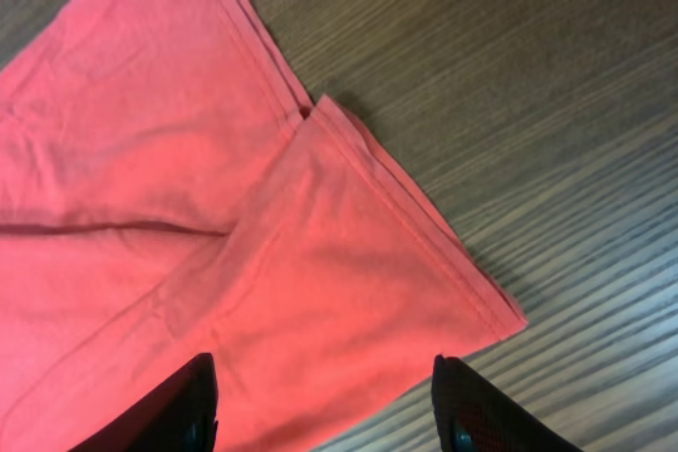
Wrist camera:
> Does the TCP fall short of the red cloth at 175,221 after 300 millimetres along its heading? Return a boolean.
False
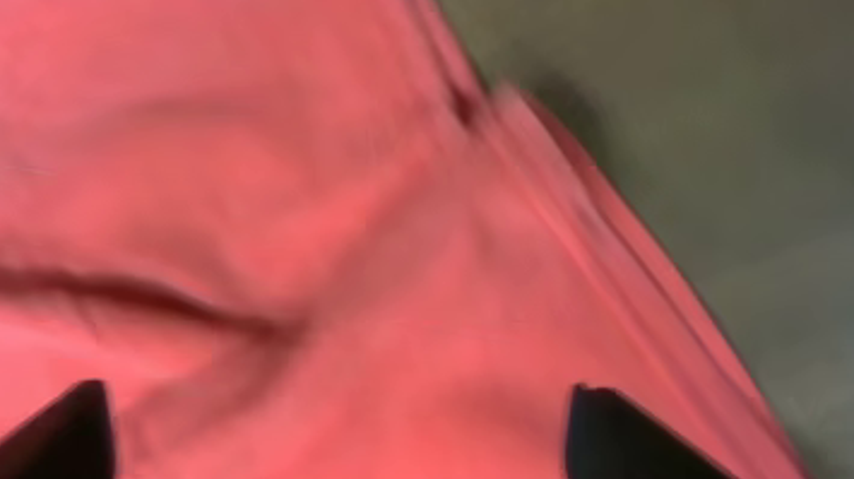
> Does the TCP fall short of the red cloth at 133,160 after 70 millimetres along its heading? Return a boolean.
True
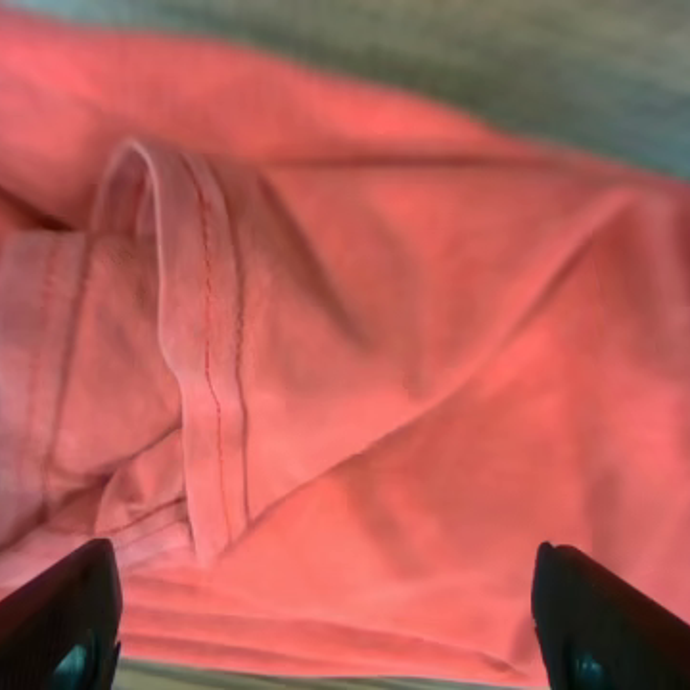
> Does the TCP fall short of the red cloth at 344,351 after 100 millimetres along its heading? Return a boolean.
False
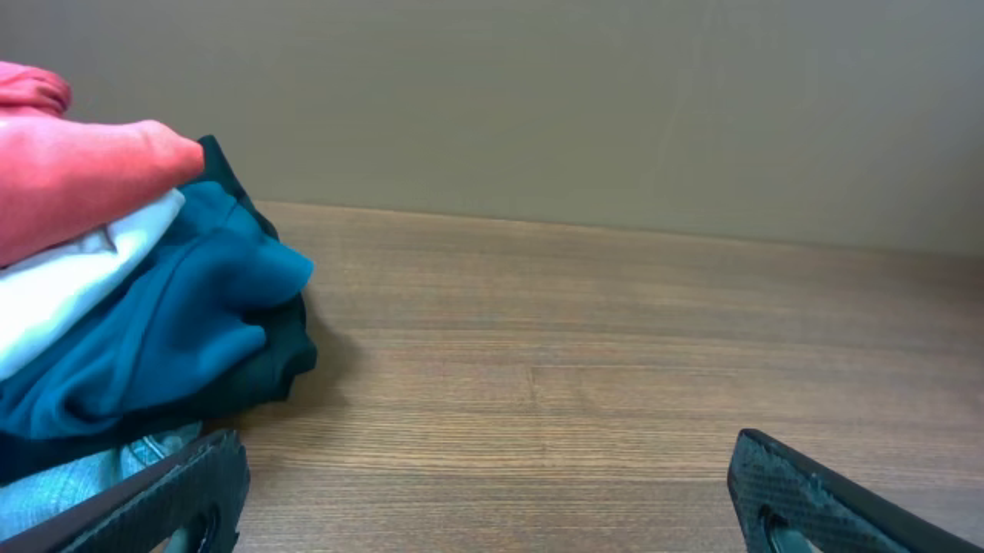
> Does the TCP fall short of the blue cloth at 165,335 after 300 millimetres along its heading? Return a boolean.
False
